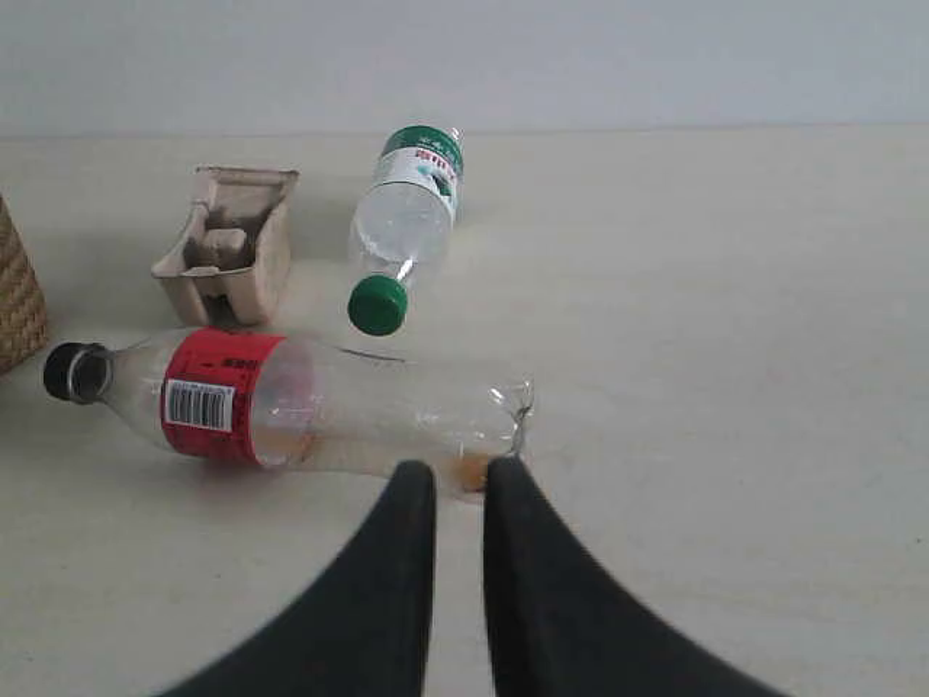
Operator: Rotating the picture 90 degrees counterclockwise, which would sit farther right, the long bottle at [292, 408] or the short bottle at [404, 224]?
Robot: The long bottle.
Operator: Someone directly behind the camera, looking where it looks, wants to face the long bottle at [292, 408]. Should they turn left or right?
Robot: Left.
